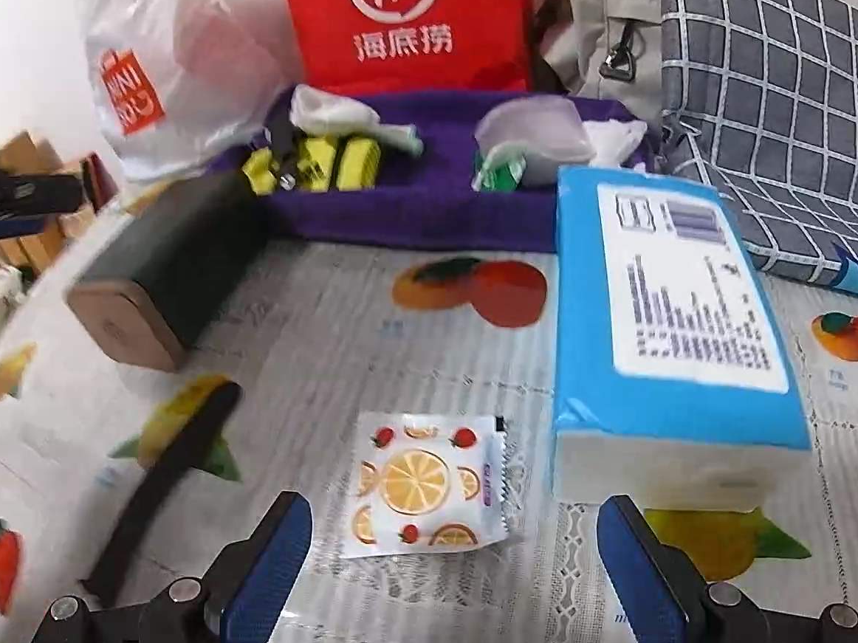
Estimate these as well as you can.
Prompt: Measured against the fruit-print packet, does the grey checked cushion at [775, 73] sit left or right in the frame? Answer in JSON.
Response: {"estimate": "right"}

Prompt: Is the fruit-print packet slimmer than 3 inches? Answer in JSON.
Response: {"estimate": true}

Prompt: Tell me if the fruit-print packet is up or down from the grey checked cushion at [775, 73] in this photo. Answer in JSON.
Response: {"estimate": "down"}

